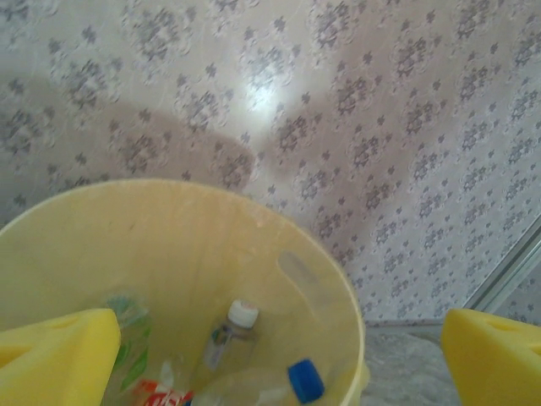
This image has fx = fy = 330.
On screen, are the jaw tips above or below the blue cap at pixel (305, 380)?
above
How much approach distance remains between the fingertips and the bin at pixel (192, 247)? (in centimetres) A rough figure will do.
25
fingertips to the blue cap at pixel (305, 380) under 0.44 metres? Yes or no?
yes
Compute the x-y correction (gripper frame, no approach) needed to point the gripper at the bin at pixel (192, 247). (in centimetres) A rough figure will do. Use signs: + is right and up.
(-10, -14)
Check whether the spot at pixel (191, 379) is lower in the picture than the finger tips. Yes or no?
yes
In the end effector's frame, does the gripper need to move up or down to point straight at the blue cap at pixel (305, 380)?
down
